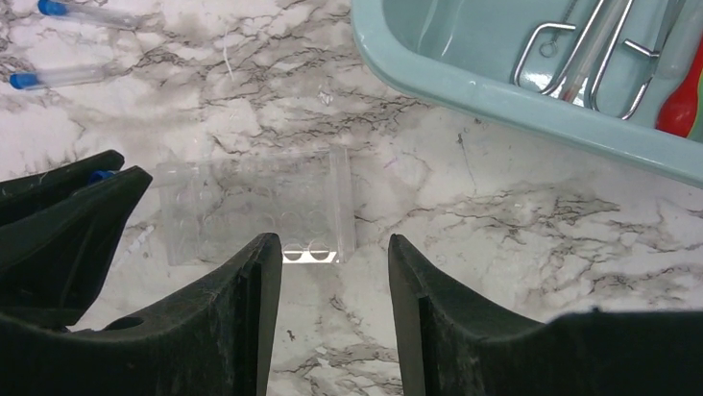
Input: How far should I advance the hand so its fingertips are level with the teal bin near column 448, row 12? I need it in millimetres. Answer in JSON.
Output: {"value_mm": 184}
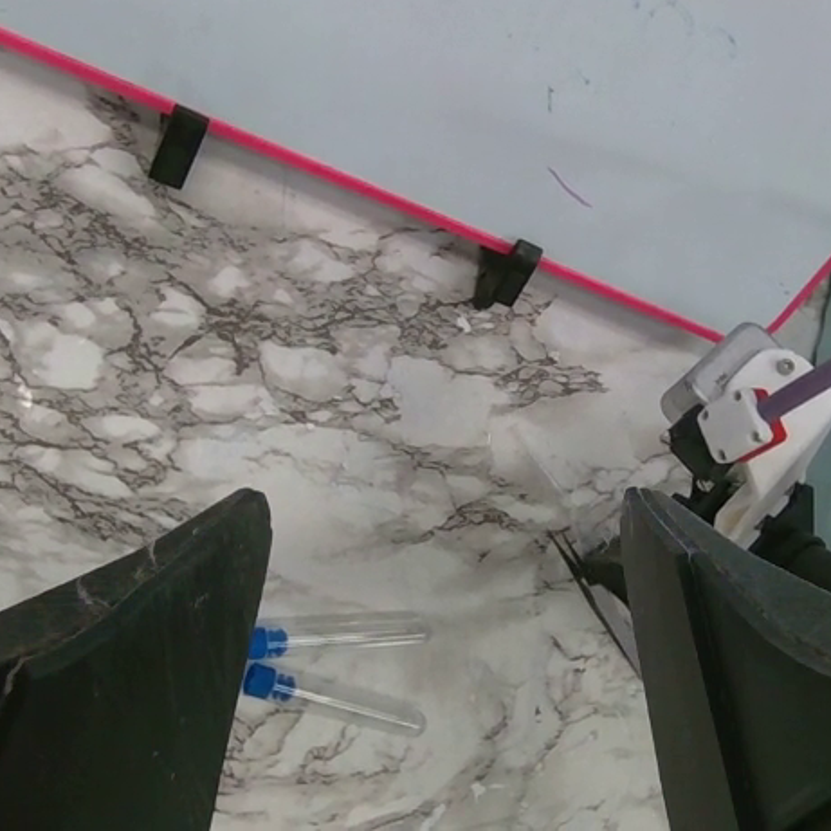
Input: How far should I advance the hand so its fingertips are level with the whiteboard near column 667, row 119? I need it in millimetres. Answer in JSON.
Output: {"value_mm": 226}
